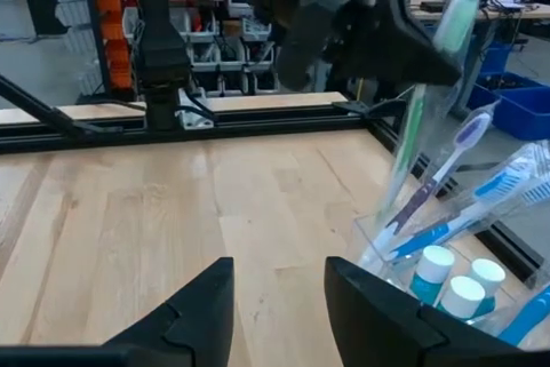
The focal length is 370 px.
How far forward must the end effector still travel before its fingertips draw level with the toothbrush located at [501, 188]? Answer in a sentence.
In the gripper's forward direction, the gap from the tips to the toothbrush located at [501, 188] measures 5.4 inches.

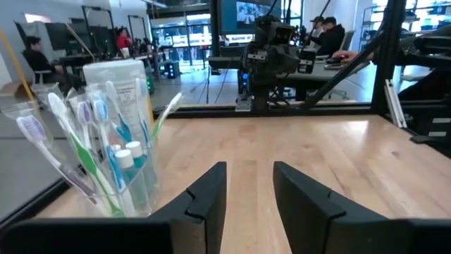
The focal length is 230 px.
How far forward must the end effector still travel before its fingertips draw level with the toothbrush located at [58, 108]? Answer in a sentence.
In the gripper's forward direction, the gap from the tips to the toothbrush located at [58, 108] measures 7.1 inches.

